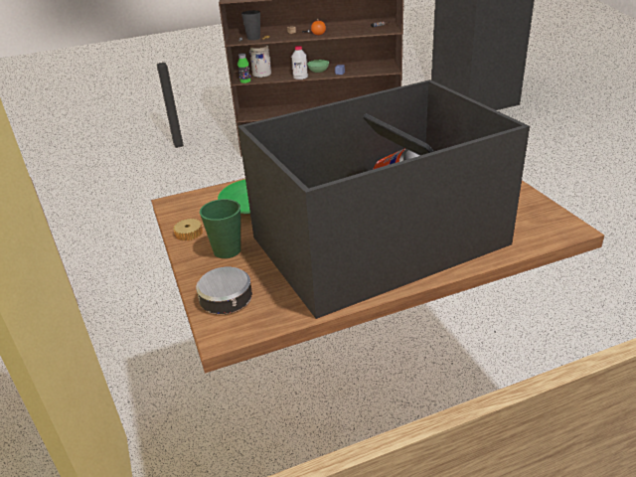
**Question:** Tell me which of point [245, 377] and point [296, 188] is more distant from the lens.
A) point [296, 188]
B) point [245, 377]
**Answer:** B)

**Question:** Quick one: depth of the phone at [397, 136]?
A) 96.2 centimeters
B) 197.3 centimeters
**Answer:** A)

**Question:** What's the distance to the cup at [223, 229] from the camera position?
A) 56.2 centimeters
B) 99.3 centimeters
**Answer:** B)

**Question:** depth of the gear at [188, 230]
A) 200.1 centimeters
B) 109.2 centimeters
C) 32.5 centimeters
D) 59.5 centimeters
**Answer:** B)

**Question:** Looking at this photo, what's the depth of the can at [224, 290]?
A) 785.4 centimeters
B) 186.1 centimeters
C) 382.3 centimeters
D) 90.6 centimeters
**Answer:** D)

**Question:** Work out how far point [234, 455] is from the camera's viewpoint.
A) 304.3 centimeters
B) 149.0 centimeters
**Answer:** B)

**Question:** In this image, which is closer: point [504, 331] or point [343, 147]?
A) point [504, 331]
B) point [343, 147]
**Answer:** B)

**Question:** What's the z-distance of point [237, 237] from the camera?
A) 102.1 centimeters
B) 214.7 centimeters
C) 451.6 centimeters
**Answer:** A)

